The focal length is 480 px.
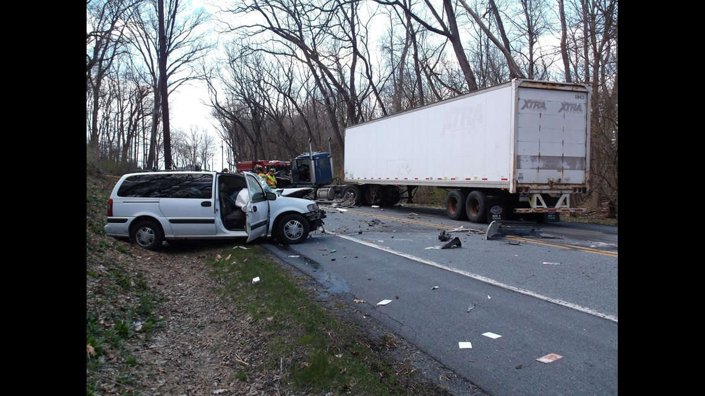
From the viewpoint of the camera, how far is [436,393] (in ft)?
11.7

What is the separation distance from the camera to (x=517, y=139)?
1384cm

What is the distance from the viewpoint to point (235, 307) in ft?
20.0

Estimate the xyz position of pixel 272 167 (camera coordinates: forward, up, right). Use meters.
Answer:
(34.59, 2.19, -5.80)

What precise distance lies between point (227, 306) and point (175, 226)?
4482mm

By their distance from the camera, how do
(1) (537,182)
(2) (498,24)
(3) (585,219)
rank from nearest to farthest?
(1) (537,182) < (3) (585,219) < (2) (498,24)

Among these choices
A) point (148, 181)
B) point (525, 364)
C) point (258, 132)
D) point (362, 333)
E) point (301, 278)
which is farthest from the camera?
point (258, 132)

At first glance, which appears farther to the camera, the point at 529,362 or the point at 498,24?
the point at 498,24

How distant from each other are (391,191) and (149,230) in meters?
15.9

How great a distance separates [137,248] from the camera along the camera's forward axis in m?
9.79

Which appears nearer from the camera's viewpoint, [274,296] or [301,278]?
[274,296]

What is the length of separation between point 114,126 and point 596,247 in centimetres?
6575

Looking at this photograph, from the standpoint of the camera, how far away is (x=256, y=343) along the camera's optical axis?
15.6 ft

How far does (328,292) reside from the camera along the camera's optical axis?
264 inches

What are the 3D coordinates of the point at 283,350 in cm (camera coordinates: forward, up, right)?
(440, -141, -64)

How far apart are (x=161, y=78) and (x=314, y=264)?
16.4 m

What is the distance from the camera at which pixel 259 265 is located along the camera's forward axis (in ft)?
27.0

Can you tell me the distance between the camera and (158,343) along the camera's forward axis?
484 centimetres

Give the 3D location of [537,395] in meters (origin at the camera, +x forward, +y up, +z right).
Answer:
(3.52, -1.46, 1.36)

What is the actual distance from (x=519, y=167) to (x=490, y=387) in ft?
36.8

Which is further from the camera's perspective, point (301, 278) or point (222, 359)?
point (301, 278)

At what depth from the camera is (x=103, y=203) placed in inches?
619

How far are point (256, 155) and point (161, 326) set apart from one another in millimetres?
60427
